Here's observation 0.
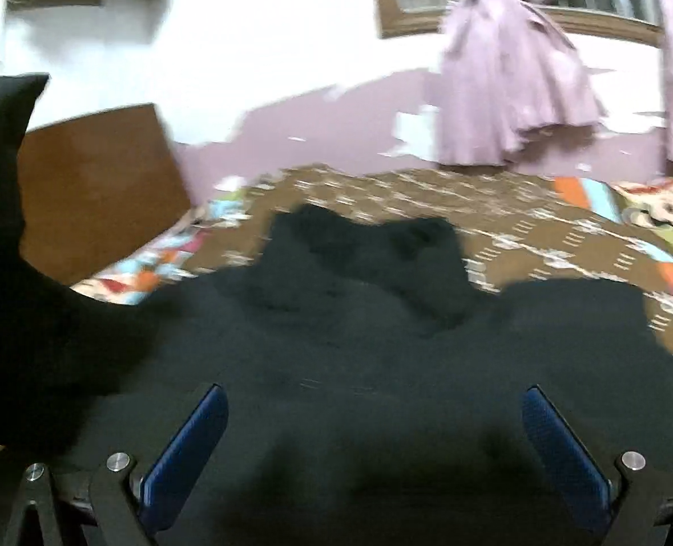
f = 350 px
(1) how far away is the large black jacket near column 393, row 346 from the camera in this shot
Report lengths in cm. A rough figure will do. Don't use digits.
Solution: twenty-nine centimetres
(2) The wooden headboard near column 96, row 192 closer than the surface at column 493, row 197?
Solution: no
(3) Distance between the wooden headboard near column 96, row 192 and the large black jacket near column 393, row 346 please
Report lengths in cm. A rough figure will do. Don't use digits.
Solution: one hundred four centimetres
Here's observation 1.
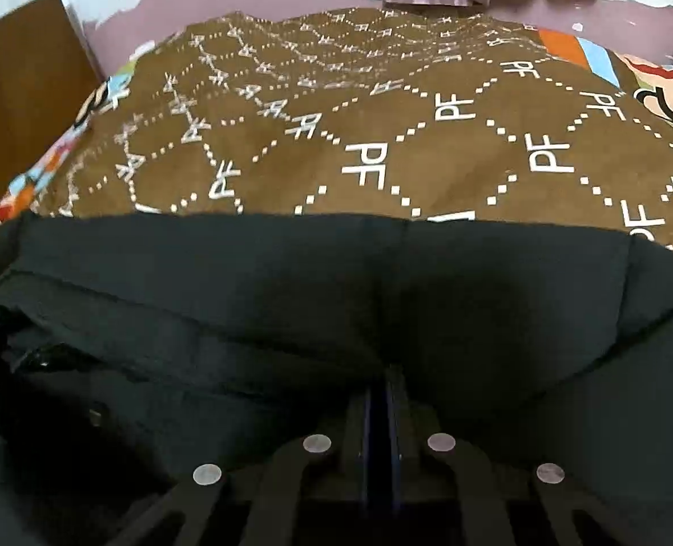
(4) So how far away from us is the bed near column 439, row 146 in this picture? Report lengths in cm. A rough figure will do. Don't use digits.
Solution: eighteen centimetres
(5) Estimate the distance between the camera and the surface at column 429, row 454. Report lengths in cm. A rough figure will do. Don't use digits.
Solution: seven centimetres
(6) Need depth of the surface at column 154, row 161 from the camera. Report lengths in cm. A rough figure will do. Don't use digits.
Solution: twenty-five centimetres
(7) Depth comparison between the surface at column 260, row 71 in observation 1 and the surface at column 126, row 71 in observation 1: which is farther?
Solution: the surface at column 126, row 71 in observation 1
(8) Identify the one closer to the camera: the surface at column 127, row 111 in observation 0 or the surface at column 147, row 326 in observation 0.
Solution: the surface at column 147, row 326 in observation 0
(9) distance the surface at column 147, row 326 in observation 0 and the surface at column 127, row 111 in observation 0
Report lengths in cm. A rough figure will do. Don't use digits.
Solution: one hundred eight centimetres
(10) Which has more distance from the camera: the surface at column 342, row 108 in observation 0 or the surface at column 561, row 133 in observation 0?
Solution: the surface at column 342, row 108 in observation 0
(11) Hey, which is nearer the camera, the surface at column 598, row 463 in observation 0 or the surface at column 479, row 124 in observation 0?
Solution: the surface at column 598, row 463 in observation 0
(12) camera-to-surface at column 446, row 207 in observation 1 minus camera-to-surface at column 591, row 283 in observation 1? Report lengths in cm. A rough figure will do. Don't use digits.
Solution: seven centimetres
